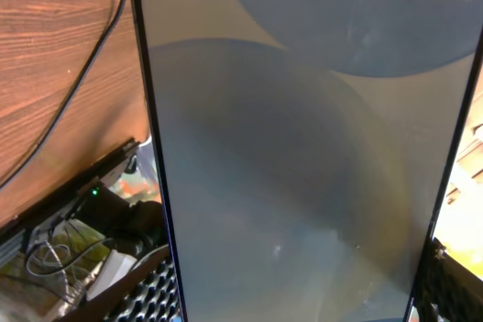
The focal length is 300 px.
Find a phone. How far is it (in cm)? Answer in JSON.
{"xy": [310, 83], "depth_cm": 6.5}
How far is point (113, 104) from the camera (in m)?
0.424
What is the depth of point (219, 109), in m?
0.068
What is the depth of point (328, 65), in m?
0.064
